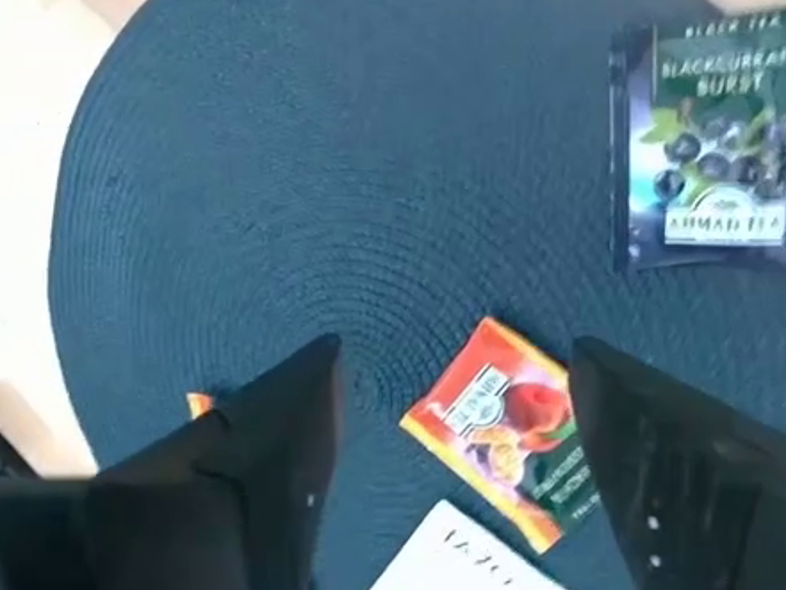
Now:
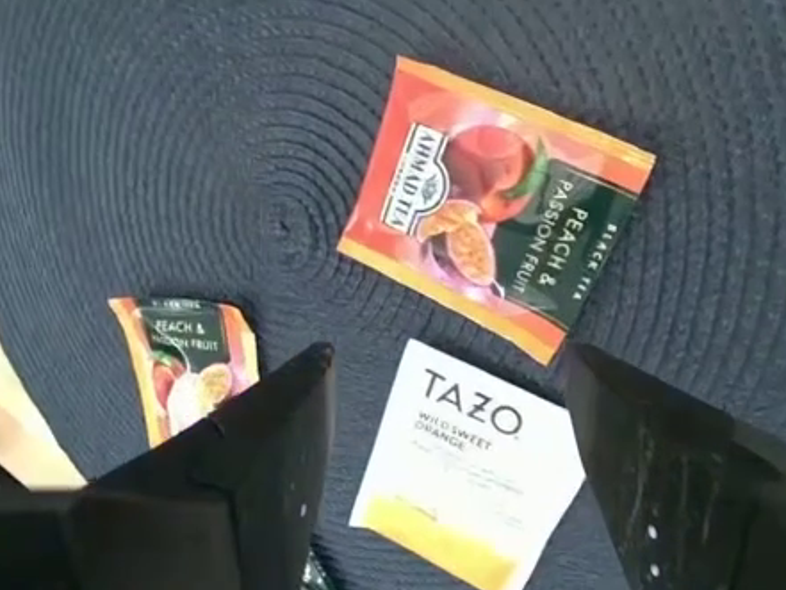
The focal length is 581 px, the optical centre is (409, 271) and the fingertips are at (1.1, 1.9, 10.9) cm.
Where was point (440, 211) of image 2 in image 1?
[490, 429]
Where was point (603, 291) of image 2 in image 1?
[596, 519]
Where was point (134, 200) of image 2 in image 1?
[227, 318]
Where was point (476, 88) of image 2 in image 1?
[541, 355]
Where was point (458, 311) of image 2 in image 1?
[484, 494]
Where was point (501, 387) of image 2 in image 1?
[504, 553]
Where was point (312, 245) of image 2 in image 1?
[377, 407]
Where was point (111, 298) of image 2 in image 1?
[189, 391]
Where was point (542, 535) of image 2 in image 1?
out of view
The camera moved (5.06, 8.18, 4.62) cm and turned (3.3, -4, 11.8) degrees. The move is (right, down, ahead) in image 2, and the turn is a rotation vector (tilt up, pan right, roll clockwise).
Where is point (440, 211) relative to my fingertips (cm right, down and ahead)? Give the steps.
In image 1: (490, 429)
Lens distortion: small
Corrected for the turn = (490, 429) rotated by (-3.3, 4, -11.8) degrees = (569, 443)
Parallax in y = 443 - 211 = 232 px
Pixels from centre = 443 - 271 = 172 px
Depth = (focal length * move down - pixels from centre * move ahead) / parallax = (581 * 8.18 - 172 * 4.62) / 232 = (4752.58 - 794.64) / 232 = 3957.94 / 232 = 17.1 cm
Right of the camera = (x - centre x) * depth / focal length = (440 - 409) * 17.1 / 581 = 0.9 cm
Down from the camera = (y - centre y) * depth / focal length = (211 - 271) * 17.1 / 581 = -1.8 cm
Offset = (right, down, depth) - fingertips = (0.9, -1.8, 17.1) - (1.1, 1.9, 10.9) = (-0.2, -3.7, 6.2) cm
Between the fingers? no
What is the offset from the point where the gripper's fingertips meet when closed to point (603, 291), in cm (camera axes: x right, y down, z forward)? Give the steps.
In image 1: (596, 519)
Lens distortion: small
Corrected for the turn = (596, 519) rotated by (-3.3, 4, -11.8) degrees = (701, 517)
Parallax in y = 517 - 291 = 226 px
Pixels from centre = 517 - 271 = 246 px
Depth = (focal length * move down - pixels from centre * move ahead) / parallax = (581 * 8.18 - 246 * 4.62) / 226 = (4752.58 - 1136.52) / 226 = 3616.06 / 226 = 16.0 cm
Right of the camera = (x - centre x) * depth / focal length = (603 - 409) * 16.0 / 581 = 5.3 cm
Down from the camera = (y - centre y) * depth / focal length = (291 - 271) * 16.0 / 581 = 0.6 cm
Offset = (right, down, depth) - fingertips = (5.3, 0.6, 16.0) - (1.1, 1.9, 10.9) = (4.2, -1.3, 5.1) cm
Between the fingers? no
